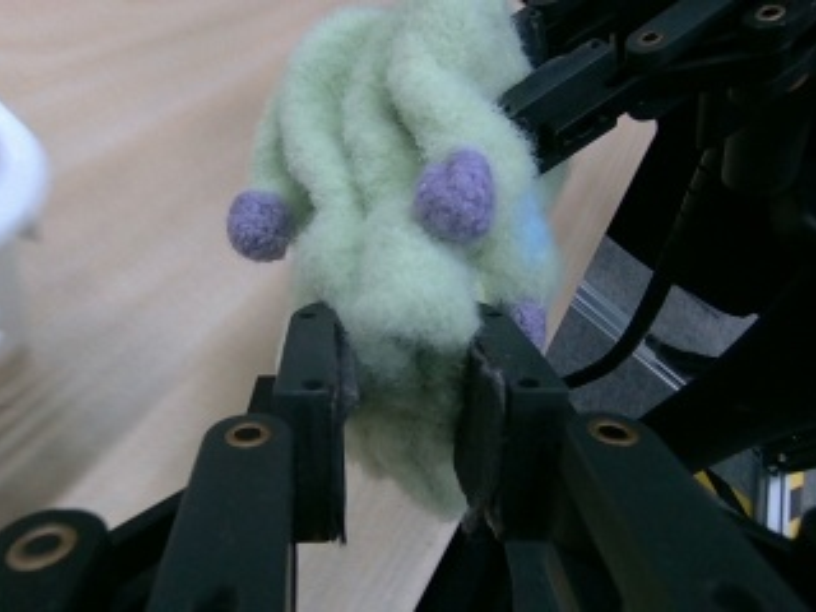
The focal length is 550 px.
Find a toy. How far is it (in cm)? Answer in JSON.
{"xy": [401, 197], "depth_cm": 12.0}
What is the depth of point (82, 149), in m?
0.22
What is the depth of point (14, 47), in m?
0.23
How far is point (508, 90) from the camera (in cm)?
13.1
